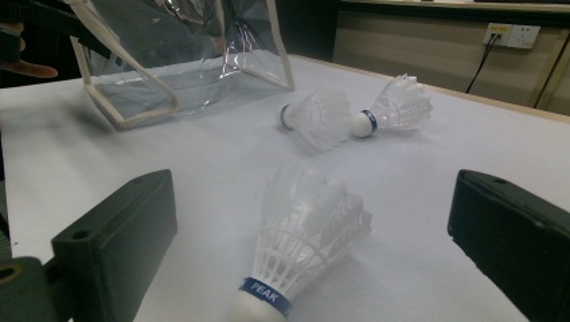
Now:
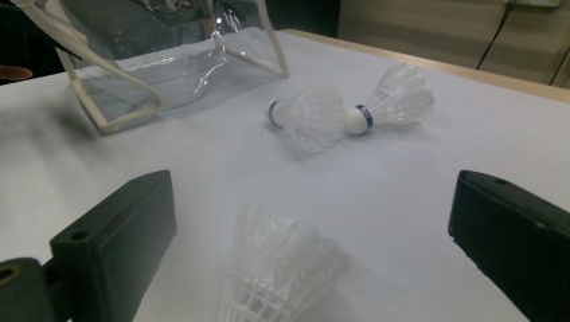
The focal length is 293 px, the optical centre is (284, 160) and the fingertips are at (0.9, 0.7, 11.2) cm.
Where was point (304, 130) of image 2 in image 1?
[313, 132]
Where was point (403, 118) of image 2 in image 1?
[404, 123]
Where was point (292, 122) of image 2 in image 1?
[304, 122]
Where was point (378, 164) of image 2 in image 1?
[383, 161]
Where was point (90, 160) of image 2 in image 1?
[110, 151]
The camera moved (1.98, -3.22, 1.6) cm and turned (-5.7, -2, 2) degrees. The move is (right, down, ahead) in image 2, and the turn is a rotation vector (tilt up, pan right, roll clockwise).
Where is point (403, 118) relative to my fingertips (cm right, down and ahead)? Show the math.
In image 1: (404, 123)
Lens distortion: small
Without the rotation = (404, 123) rotated by (5.7, 2, -2) degrees = (417, 88)
Parallax in y = 88 − 118 = -30 px
Pixels from centre = 88 − 160 = -72 px
Depth = (focal length × move down − pixels from centre × move ahead) ÷ parallax = (293 × (-3.22) − (-72) × 1.6) ÷ (-30) = (-943.46 − (-115.2)) ÷ (-30) = -828.26 ÷ (-30) = 27.6 cm
Right of the camera = (x − centre x) × depth ÷ focal length = (403 − 284) × 27.6 ÷ 293 = 11.2 cm
Down from the camera = (y − centre y) × depth ÷ focal length = (118 − 160) × 27.6 ÷ 293 = -4.0 cm
From the fingertips = (right, down, depth) − fingertips = (11.2, -4.0, 27.6) − (0.9, 0.7, 11.2) = (10.3, -4.7, 16.4) cm
Between the fingers? no
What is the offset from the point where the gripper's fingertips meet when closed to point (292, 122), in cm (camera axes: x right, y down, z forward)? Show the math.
In image 1: (304, 122)
Lens distortion: small
Without the rotation = (304, 122) rotated by (5.7, 2, -2) degrees = (313, 91)
Parallax in y = 91 − 122 = -31 px
Pixels from centre = 91 − 160 = -69 px
Depth = (focal length × move down − pixels from centre × move ahead) ÷ parallax = (293 × (-3.22) − (-69) × 1.6) ÷ (-31) = (-943.46 − (-110.4)) ÷ (-31) = -833.06 ÷ (-31) = 26.9 cm
Right of the camera = (x − centre x) × depth ÷ focal length = (292 − 284) × 26.9 ÷ 293 = 0.7 cm
Down from the camera = (y − centre y) × depth ÷ focal length = (122 − 160) × 26.9 ÷ 293 = -3.5 cm
From the fingertips = (right, down, depth) − fingertips = (0.7, -3.5, 26.9) − (0.9, 0.7, 11.2) = (-0.2, -4.2, 15.7) cm
Between the fingers? no
